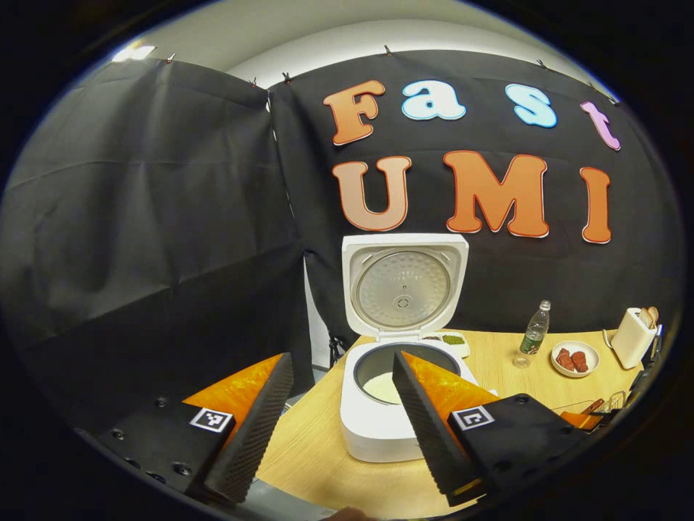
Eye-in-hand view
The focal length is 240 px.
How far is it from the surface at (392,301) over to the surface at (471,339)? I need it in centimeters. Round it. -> 47 centimeters.
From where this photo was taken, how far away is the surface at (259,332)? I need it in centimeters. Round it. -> 85 centimeters.
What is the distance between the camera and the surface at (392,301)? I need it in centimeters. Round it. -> 47 centimeters.
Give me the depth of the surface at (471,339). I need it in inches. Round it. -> 27 inches.
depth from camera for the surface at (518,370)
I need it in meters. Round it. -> 0.45 meters.
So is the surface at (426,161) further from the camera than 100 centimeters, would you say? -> No.
